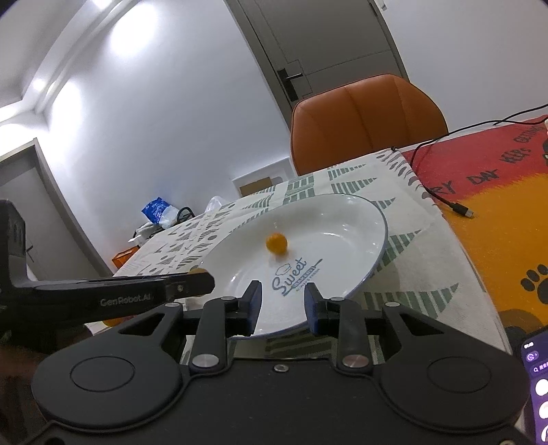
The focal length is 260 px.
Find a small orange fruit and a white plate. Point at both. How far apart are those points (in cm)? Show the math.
Small orange fruit: pixel (276, 243), depth ≈ 28.9 cm
White plate: pixel (335, 235), depth ≈ 27.2 cm
Offset across the image ≈ 6.4 cm
Depth offset = 28.9 - 27.2 = 1.7 cm
Distance = √(offset across the image² + depth offset²) = √(6.4² + 1.7²) = 6.6 cm
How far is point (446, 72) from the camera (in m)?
0.83
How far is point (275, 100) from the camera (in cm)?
153.9
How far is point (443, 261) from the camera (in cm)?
17.2
